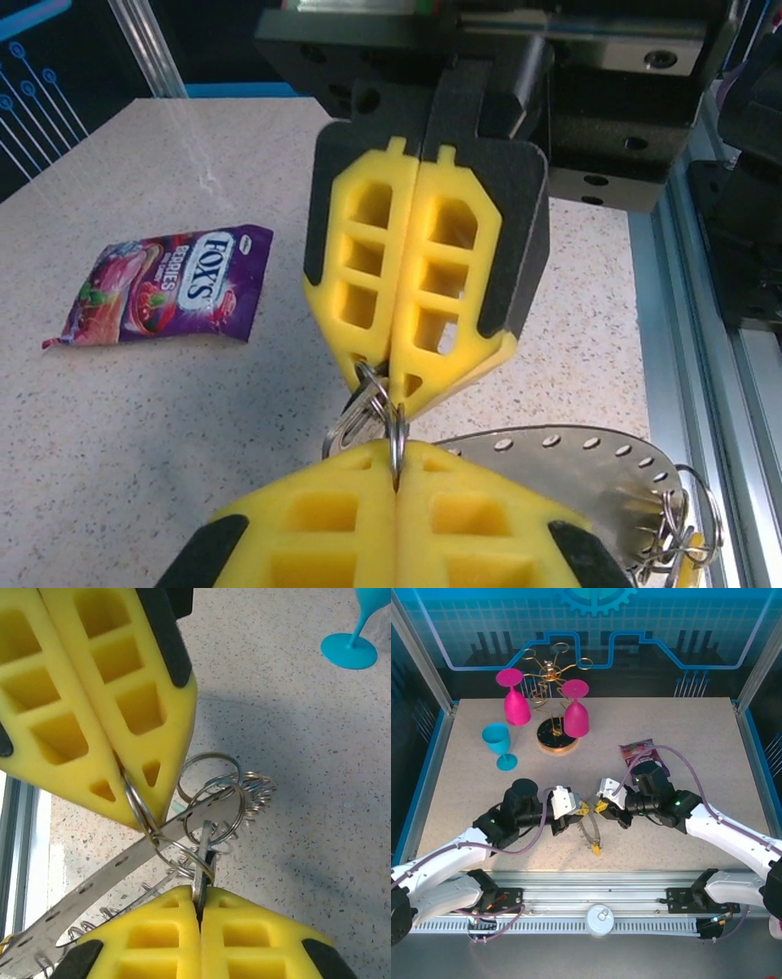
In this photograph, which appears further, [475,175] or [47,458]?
[47,458]

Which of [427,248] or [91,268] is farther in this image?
[91,268]

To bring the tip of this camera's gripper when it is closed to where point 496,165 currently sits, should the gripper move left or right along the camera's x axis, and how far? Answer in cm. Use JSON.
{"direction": "right", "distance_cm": 2.0}

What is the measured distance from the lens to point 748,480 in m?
0.259

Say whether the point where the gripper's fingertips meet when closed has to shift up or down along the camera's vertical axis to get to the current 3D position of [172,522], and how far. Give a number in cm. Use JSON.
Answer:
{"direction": "down", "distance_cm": 10.3}

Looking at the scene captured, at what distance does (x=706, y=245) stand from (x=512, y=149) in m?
0.364

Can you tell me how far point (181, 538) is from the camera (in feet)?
0.906

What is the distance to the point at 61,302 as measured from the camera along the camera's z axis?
17.02 inches

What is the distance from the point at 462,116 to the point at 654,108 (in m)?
0.047

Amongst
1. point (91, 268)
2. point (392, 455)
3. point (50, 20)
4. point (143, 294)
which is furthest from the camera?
point (50, 20)

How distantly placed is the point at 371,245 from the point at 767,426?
29.6 centimetres

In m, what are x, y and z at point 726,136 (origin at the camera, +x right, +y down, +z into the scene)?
(0.232, -0.108, 0.326)

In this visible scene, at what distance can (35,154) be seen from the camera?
0.608 m

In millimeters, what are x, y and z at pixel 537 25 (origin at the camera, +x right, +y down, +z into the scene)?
(30, -55, 97)

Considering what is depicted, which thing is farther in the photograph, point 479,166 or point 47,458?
point 47,458

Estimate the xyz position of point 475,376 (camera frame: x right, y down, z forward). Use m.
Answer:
(0.019, 0.019, 0.107)

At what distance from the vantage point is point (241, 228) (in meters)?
0.446

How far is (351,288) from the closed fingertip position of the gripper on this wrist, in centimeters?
4.3

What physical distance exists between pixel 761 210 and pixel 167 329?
0.452 metres

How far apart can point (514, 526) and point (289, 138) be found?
0.594 metres

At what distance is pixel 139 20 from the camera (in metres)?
0.699

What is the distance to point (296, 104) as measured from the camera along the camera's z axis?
0.658m

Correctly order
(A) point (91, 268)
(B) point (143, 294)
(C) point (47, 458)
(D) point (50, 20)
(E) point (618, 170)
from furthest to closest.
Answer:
(D) point (50, 20) → (A) point (91, 268) → (B) point (143, 294) → (C) point (47, 458) → (E) point (618, 170)

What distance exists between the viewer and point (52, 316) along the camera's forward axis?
422mm

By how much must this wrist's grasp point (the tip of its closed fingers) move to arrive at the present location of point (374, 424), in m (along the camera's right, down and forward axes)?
(-0.005, -0.004, 0.018)

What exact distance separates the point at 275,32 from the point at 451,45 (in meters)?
0.044

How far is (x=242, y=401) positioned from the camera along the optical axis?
336 millimetres
